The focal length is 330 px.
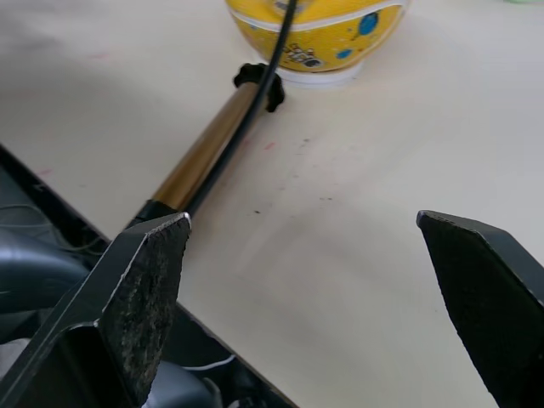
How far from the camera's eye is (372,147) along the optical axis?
26.6 centimetres

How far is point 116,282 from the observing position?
6.0 centimetres

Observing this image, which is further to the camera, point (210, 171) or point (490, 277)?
point (210, 171)

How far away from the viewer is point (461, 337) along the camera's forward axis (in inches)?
3.18

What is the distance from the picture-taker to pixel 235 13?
27.5cm

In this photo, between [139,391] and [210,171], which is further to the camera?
[210,171]

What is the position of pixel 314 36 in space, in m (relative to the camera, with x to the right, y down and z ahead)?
(0.033, -0.129, 0.258)

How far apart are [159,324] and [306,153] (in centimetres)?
20.4

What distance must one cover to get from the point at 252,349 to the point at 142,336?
121mm

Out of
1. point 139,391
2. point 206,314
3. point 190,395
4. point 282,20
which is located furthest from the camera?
point 190,395

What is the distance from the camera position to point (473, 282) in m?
0.075

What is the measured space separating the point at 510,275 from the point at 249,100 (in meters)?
0.223

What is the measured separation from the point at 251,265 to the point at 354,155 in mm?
121

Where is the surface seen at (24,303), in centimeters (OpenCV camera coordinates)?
(-30.6, 12.4, 40.6)

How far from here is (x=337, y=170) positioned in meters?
0.251

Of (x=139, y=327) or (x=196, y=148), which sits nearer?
(x=139, y=327)

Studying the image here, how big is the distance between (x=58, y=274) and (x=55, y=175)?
24.9cm

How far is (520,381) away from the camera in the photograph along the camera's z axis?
0.062 metres

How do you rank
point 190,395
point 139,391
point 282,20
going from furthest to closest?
1. point 190,395
2. point 282,20
3. point 139,391

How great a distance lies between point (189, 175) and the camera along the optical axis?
212 mm

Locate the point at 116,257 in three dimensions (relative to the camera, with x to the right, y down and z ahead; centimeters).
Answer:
(-3.1, 1.1, 6.6)

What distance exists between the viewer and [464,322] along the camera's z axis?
0.259ft

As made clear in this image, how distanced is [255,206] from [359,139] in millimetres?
106
